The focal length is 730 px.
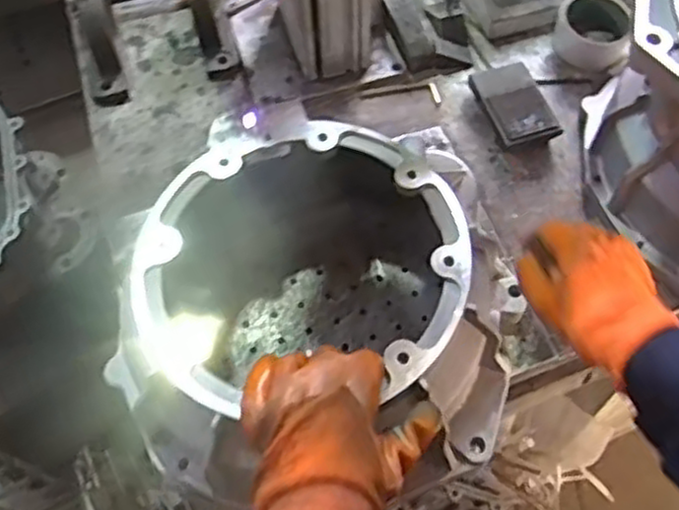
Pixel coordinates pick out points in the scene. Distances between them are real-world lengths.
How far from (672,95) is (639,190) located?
0.161 metres

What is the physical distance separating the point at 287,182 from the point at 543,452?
71.4 cm

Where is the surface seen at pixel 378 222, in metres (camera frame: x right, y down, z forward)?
(0.040, -0.034, 0.714)

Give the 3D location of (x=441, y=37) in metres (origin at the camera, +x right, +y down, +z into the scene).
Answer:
(0.122, -0.258, 0.836)

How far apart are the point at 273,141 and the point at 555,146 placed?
33.2cm

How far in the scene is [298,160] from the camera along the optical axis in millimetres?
704

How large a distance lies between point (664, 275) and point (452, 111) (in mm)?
281

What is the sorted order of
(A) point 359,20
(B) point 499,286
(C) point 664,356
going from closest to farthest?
(C) point 664,356 → (B) point 499,286 → (A) point 359,20

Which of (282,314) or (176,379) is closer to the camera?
(176,379)

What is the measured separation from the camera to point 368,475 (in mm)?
455

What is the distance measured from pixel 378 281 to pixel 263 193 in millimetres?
138

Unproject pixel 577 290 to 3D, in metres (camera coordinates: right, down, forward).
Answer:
(0.176, 0.025, 0.533)

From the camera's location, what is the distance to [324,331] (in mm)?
676

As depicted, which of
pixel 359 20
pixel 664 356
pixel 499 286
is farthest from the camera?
pixel 359 20

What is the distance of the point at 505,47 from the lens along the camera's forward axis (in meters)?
0.843

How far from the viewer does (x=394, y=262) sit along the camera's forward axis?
0.720 metres

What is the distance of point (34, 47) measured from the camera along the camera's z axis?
5.900 feet

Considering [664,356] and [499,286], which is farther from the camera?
[499,286]

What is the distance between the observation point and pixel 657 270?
27.07 inches

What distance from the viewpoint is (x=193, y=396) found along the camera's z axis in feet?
1.743

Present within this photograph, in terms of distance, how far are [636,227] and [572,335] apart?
211 millimetres

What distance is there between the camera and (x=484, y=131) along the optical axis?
0.777 m
